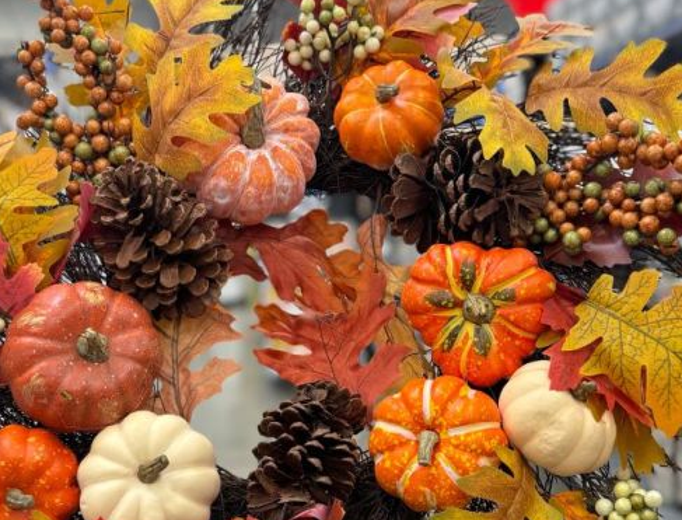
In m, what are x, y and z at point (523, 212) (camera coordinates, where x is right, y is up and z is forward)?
(0.14, 0.03, 0.71)

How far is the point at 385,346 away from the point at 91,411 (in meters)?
0.24

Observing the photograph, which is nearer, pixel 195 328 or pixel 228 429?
pixel 195 328

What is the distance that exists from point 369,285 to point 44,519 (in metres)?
0.32

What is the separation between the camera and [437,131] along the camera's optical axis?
759mm

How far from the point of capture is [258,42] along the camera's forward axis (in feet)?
2.92

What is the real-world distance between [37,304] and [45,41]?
0.23 meters

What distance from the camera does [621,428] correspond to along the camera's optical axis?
0.70 metres

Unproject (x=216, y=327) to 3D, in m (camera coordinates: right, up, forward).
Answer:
(-0.10, -0.05, 0.73)

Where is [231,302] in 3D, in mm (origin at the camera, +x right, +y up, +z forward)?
(-1339, -516, 11064)

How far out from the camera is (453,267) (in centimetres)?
69

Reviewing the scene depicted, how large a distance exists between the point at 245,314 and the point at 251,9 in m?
9.60

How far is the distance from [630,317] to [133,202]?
367 mm

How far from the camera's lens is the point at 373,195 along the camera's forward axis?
2.85ft

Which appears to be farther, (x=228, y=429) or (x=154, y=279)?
(x=228, y=429)

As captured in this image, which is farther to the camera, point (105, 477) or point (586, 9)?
point (586, 9)

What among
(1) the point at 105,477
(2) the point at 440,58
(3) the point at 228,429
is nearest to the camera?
(1) the point at 105,477

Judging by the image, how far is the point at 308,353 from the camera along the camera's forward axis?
2.52ft

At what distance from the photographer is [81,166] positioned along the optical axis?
2.42 feet

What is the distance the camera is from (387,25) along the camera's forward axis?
0.79 m

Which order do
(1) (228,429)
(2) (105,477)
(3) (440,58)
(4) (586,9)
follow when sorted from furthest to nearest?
(1) (228,429) > (4) (586,9) > (3) (440,58) > (2) (105,477)

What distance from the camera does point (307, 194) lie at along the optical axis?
82 centimetres

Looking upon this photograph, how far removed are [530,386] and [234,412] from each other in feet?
18.9
